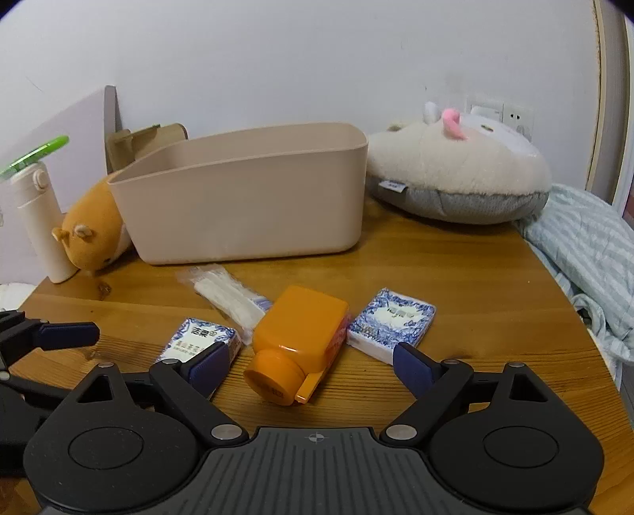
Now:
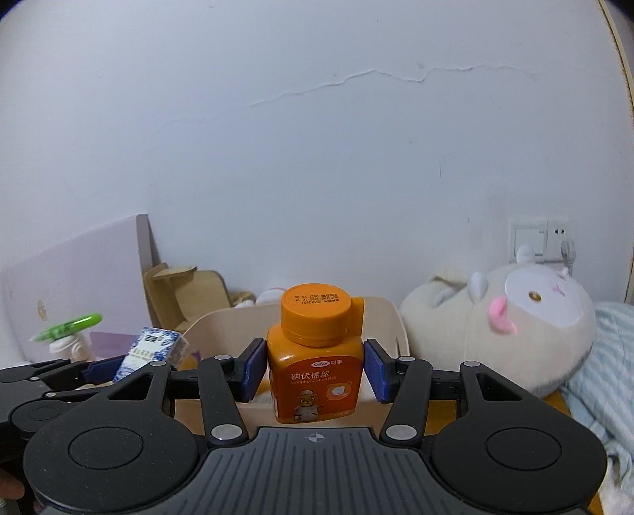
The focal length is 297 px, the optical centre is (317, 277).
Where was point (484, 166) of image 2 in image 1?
[444, 45]
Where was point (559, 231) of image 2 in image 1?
[514, 116]
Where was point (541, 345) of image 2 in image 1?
[496, 156]
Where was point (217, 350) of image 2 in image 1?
[175, 181]
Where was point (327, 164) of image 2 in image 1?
[296, 29]
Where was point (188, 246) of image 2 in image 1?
[153, 109]
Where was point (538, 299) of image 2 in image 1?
[491, 131]
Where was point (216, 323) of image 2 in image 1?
[174, 154]
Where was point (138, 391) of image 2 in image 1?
on the gripper
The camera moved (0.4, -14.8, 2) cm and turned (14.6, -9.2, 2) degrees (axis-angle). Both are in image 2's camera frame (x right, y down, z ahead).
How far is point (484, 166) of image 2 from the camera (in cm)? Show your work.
Match in image 1: (444, 45)
Lens distortion: too large to triangulate
Depth by eye ≈ 43.7 cm
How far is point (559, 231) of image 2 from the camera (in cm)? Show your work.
Match in image 1: (514, 116)
Lens distortion: too large to triangulate
Depth by eye ≈ 43.5 cm
